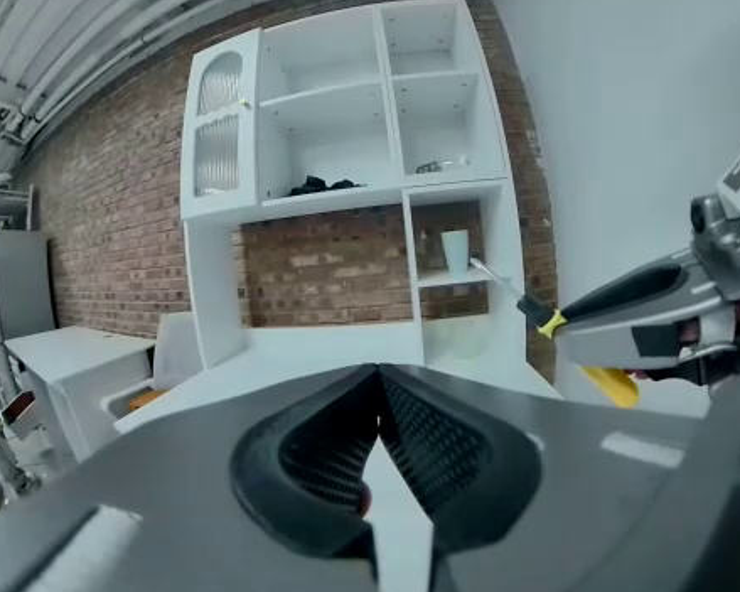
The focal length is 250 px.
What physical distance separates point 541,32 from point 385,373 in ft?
4.157

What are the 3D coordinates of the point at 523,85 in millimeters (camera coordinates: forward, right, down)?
(764, 683, -906)

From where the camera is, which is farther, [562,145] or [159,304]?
[159,304]

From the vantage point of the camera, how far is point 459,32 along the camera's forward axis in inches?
21.66

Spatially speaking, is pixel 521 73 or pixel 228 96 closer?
pixel 228 96

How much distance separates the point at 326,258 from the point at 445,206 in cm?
52.1

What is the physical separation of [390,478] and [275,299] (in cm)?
86.7

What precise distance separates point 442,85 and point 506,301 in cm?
68.7

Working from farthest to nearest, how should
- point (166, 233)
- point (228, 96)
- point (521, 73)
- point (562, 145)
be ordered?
point (166, 233)
point (521, 73)
point (562, 145)
point (228, 96)

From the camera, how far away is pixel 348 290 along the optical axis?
1029 mm

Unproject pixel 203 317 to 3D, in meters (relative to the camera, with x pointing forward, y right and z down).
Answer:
(0.818, -0.579, 0.093)

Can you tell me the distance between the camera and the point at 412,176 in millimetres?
606

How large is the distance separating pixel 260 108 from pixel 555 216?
1.167m

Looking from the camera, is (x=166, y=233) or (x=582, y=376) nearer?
(x=582, y=376)

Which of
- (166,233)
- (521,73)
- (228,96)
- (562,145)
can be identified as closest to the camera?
(228,96)

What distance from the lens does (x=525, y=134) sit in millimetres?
814

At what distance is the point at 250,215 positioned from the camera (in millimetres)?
795

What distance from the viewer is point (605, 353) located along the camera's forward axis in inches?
4.47

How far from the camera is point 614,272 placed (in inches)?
23.38

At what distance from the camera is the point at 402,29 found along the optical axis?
0.599 m

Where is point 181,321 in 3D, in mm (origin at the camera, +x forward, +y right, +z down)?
(1132, -935, 157)

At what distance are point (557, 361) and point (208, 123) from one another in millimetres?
1651

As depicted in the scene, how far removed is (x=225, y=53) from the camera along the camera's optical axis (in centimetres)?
58.6
